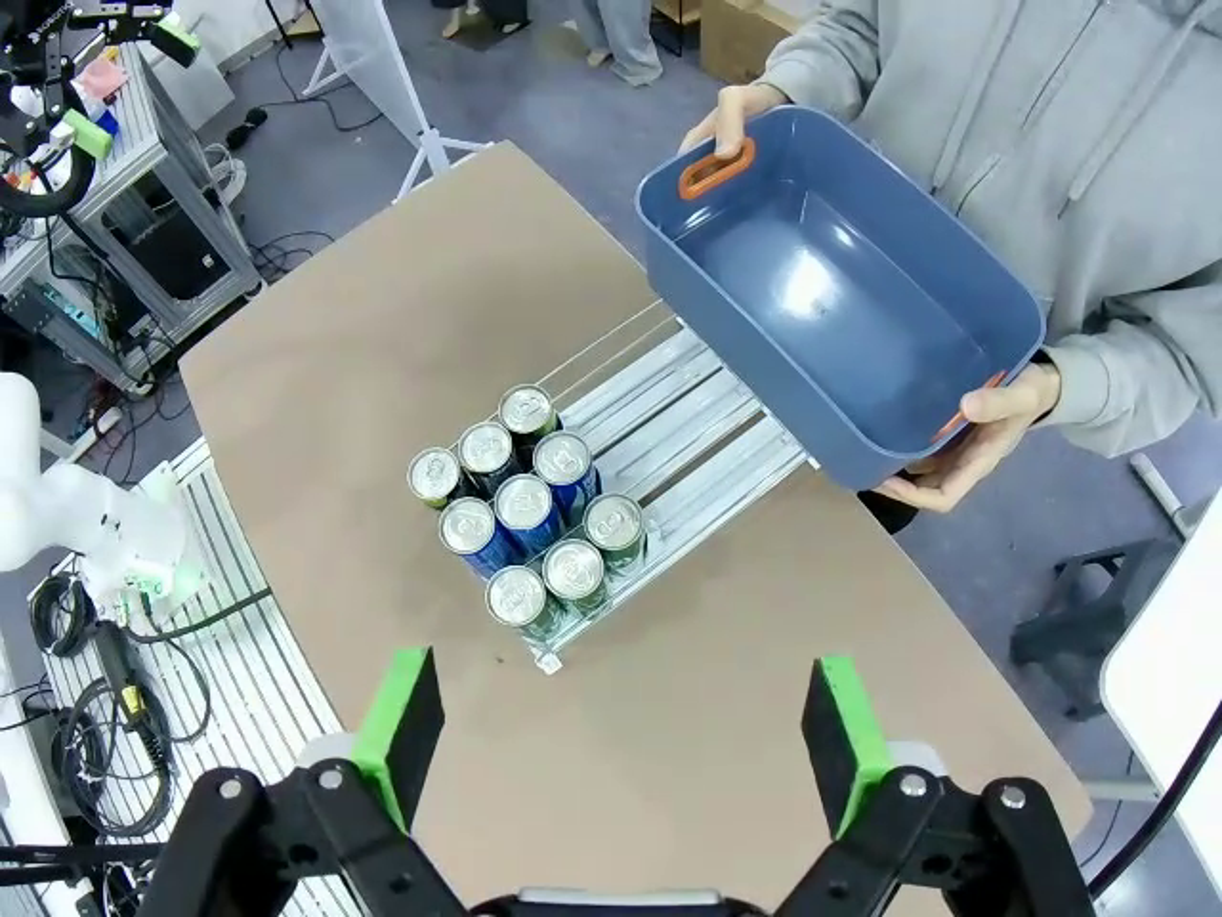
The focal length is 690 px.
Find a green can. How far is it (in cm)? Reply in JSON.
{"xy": [613, 514], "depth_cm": 58.8}
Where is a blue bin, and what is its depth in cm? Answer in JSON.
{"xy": [842, 295], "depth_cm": 52.9}
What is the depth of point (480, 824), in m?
0.631
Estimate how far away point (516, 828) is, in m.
0.628
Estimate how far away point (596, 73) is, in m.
2.188
